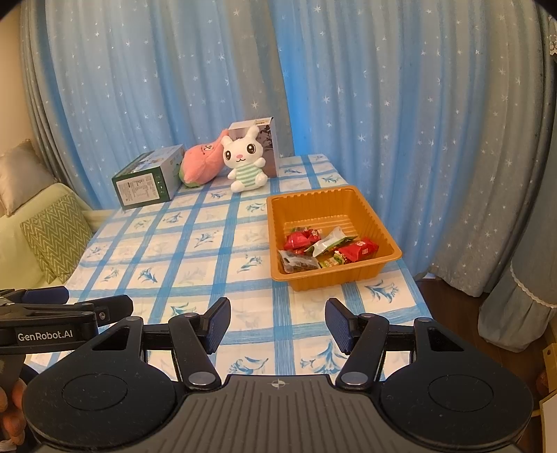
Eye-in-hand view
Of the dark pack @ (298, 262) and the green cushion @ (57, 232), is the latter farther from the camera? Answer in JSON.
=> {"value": true}
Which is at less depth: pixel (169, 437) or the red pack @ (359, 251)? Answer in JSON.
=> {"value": "pixel (169, 437)"}
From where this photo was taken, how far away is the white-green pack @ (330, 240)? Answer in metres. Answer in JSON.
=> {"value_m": 0.501}
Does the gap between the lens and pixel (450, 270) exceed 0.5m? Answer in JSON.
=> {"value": true}
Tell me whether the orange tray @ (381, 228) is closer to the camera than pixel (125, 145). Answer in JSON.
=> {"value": true}
